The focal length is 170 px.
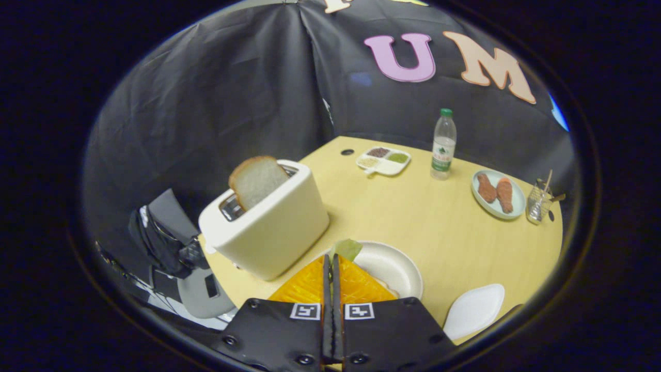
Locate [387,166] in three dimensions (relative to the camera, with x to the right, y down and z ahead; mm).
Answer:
(167, -98, 518)

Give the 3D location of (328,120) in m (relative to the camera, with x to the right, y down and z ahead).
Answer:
(-0.042, -0.492, 0.915)

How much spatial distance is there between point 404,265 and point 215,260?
445 millimetres

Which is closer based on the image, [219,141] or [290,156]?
[219,141]

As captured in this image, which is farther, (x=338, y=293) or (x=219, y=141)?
(x=219, y=141)

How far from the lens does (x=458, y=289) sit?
0.192m

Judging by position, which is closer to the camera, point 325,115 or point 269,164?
point 269,164

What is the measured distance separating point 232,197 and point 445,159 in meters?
0.527

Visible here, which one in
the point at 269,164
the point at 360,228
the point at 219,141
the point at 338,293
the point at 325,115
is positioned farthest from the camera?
the point at 325,115

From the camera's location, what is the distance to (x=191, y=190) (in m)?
0.575

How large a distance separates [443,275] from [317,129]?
96.0 cm

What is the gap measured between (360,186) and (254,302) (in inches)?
17.25

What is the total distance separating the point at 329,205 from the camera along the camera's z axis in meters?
0.432

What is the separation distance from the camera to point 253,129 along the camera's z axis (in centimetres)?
70.6

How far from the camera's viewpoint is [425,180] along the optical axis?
462 millimetres

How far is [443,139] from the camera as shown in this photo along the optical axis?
36.6 cm

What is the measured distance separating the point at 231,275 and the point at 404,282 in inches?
14.44

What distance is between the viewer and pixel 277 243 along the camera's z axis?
0.255 meters

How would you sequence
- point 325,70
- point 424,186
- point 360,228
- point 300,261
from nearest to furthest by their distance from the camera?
point 300,261, point 360,228, point 424,186, point 325,70

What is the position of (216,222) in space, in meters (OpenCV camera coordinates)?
(-0.186, 0.053, 0.213)

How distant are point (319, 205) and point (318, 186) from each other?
19.3cm

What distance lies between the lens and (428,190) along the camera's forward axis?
0.423 metres

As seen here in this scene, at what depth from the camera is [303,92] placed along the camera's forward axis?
2.426ft
